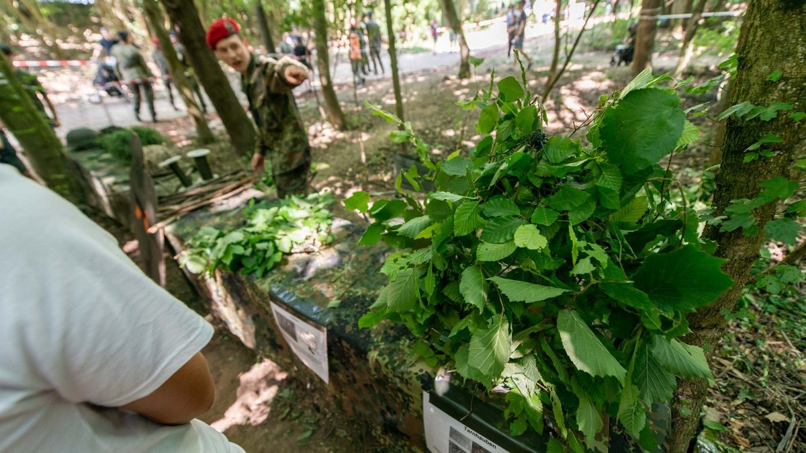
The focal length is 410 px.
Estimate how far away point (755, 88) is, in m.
0.729
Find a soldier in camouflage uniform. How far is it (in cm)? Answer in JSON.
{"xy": [269, 107], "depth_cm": 200.8}
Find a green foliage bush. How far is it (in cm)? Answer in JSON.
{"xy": [555, 261], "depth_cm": 70.4}
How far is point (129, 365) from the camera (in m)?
0.649
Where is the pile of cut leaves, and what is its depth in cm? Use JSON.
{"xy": [262, 236], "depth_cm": 147.1}
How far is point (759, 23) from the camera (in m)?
0.723
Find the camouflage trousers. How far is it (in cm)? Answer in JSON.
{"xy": [291, 171], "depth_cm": 216.0}
